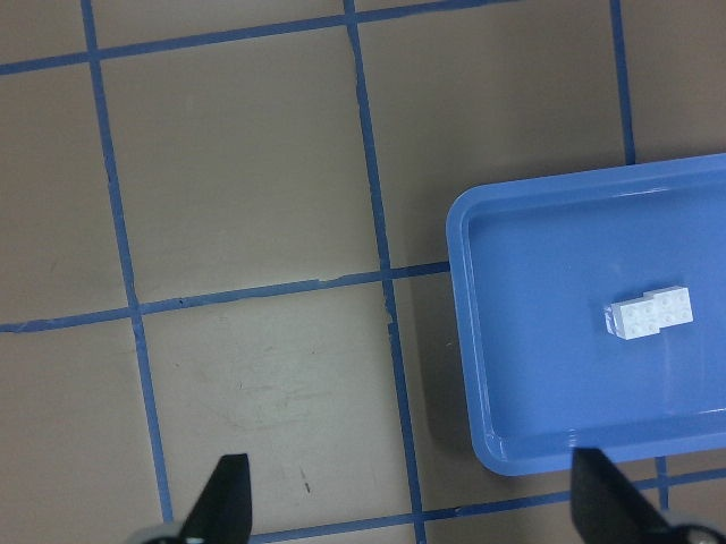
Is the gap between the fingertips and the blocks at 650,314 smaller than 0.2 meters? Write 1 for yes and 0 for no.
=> 0
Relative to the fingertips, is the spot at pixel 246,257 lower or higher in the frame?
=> higher
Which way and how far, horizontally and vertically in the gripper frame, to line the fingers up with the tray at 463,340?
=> 0.072 meters right, 0.037 meters down
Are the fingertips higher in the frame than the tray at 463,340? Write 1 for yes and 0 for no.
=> 0
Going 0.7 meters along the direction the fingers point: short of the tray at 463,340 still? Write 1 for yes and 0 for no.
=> 0
